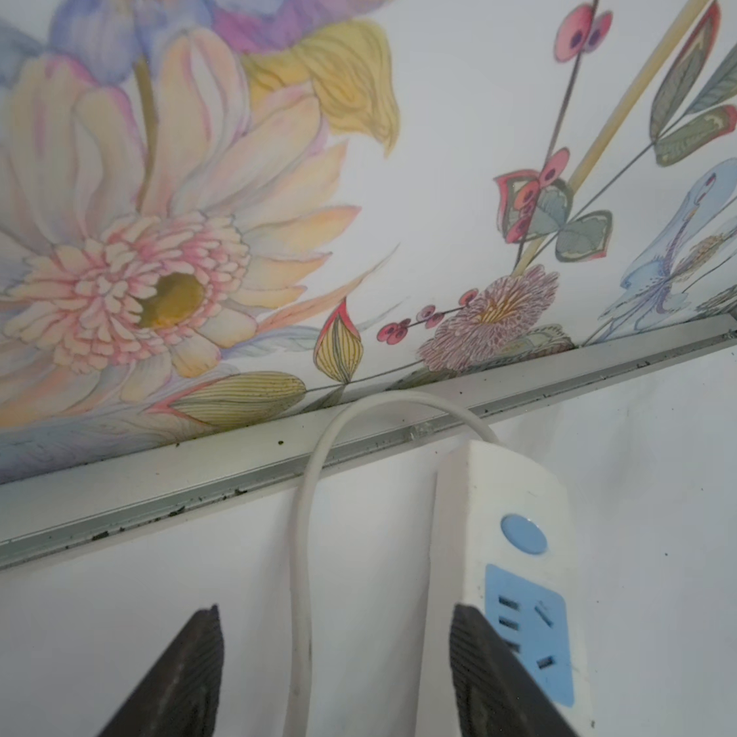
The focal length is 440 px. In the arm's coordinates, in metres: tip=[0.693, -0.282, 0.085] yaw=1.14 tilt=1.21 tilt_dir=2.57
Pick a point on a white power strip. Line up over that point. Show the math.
White power strip: pixel (501, 548)
Spot straight below the gripper: (272, 685)
Gap right in the picture ≈ 0.073 m
Gap up in the picture ≈ 0.039 m
Picture right, in the arm's axes = (cos(yaw), sin(yaw)) = (cos(1.14), sin(1.14)) = (0.418, 0.909)
Picture up, in the arm's axes = (-sin(yaw), cos(yaw)) = (-0.909, 0.418)
Move = gap right × picture right + gap up × picture up = 0.073 × (0.418, 0.909) + 0.039 × (-0.909, 0.418) = (-0.005, 0.083) m
Target = tip + move = (0.693, -0.282) + (-0.005, 0.083) = (0.688, -0.199) m
Length of the move = √((-0.005)² + 0.083²) = 0.083 m
Lined up before the move (within 0.02 m)? 0.083 ≥ 0.02, so no
